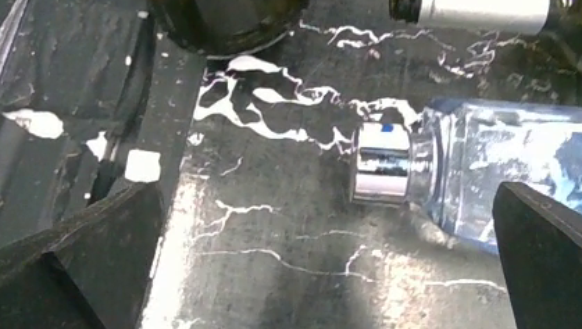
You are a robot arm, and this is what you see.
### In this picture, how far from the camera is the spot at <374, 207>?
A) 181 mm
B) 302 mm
B

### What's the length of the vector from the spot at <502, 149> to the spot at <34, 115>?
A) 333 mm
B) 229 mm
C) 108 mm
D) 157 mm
B

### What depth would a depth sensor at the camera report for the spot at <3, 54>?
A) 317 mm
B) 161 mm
A

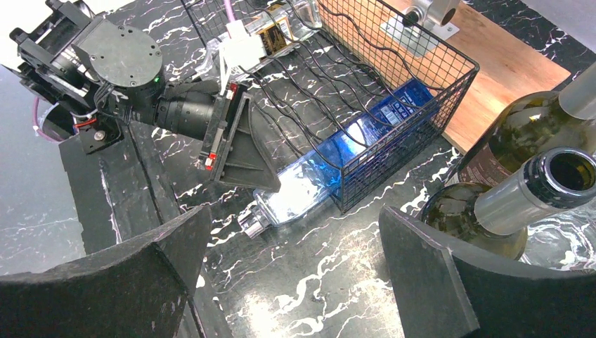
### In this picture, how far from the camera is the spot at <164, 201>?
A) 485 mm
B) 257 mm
A

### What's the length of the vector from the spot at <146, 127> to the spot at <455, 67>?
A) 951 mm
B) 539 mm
B

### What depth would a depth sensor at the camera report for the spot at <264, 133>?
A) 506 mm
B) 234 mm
A

